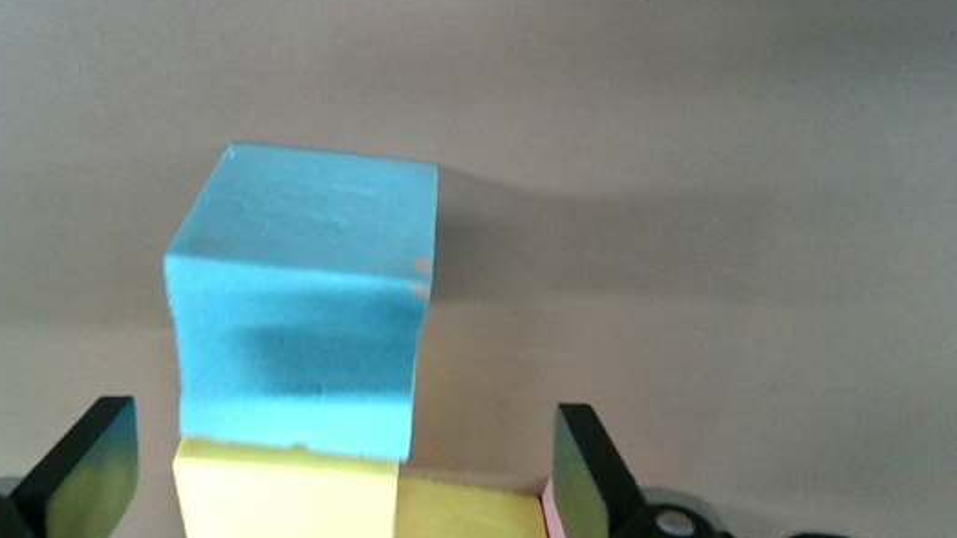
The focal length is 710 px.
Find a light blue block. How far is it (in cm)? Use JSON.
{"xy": [302, 253], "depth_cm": 16.6}
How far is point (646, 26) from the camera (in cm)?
18.5
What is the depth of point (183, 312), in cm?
16.5
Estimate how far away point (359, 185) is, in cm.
19.6
